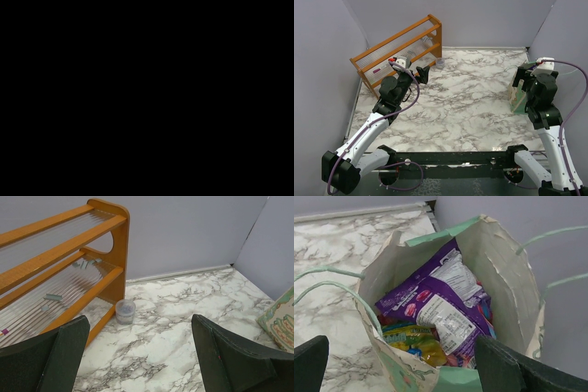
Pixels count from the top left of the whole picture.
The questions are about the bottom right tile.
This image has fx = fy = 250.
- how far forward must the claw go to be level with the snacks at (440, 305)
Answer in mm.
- 96 millimetres from the fingertips.
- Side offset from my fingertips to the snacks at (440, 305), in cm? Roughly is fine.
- Estimate: 4 centimetres to the right.
